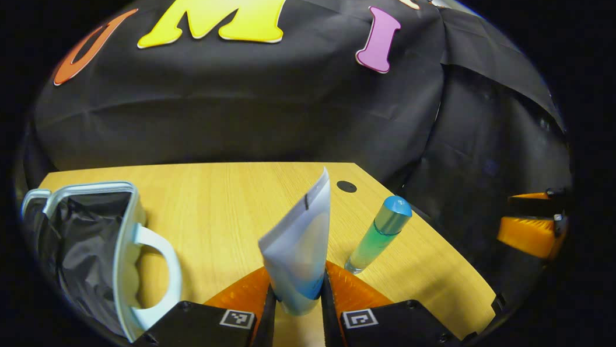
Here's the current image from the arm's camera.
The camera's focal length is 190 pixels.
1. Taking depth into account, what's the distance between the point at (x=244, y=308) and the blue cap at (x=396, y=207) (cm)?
Approx. 15.8 cm
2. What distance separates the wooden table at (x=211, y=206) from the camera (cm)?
Approx. 29.5 cm
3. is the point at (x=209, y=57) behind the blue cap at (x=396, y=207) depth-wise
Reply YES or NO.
YES
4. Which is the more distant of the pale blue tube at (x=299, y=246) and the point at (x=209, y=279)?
The point at (x=209, y=279)
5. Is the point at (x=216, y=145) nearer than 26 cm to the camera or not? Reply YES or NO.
NO
